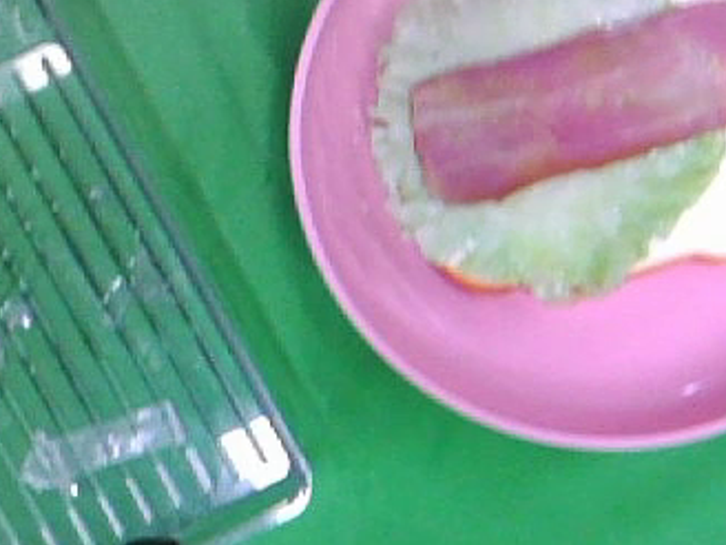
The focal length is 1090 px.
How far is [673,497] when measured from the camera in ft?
1.234

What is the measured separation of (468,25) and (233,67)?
3.33 inches

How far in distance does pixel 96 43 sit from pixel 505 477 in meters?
0.206

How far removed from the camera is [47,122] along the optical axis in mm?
390

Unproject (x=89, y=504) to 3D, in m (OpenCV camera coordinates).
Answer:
(-0.093, 0.080, 0.383)

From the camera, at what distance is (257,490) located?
0.381 metres

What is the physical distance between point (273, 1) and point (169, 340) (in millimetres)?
123

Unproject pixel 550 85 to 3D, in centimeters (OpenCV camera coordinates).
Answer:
(6.1, -6.1, 35.4)

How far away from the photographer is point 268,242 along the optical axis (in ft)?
1.264

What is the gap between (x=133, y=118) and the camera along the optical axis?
389 mm

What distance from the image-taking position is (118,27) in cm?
39.1

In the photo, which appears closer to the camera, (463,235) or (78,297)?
(463,235)

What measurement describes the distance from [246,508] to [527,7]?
0.194 m

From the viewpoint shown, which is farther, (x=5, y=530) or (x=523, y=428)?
(x=5, y=530)

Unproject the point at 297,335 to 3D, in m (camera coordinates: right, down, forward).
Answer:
(-0.023, 0.022, 0.383)

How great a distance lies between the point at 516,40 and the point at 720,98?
0.069m

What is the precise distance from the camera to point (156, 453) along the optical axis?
383mm

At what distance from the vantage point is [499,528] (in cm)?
37.8

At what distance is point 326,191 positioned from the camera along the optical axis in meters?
0.365

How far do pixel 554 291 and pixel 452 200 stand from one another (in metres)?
0.045

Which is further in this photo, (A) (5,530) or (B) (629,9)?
(A) (5,530)
